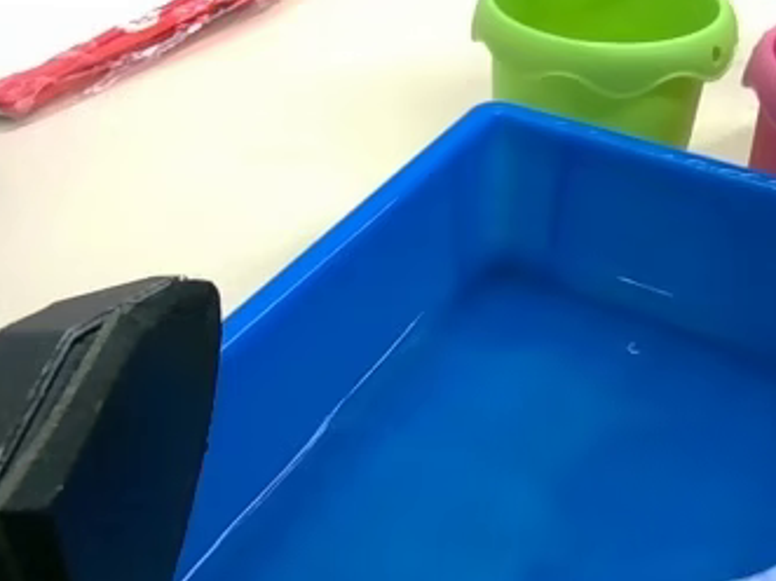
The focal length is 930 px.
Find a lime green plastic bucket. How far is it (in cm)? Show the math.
Location: (573, 57)
Opposite edges: (478, 4), (725, 70)
Apparent span = √((725 − 478)² + (70 − 4)²) = 256 px
Actual span ≈ 10.6 cm
Depth = focal length × actual span ÷ apparent span = 930 × 10.6 ÷ 256 = 38.5 cm
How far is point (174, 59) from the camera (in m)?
0.576
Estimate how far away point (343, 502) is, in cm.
28.9
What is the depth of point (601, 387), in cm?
33.8
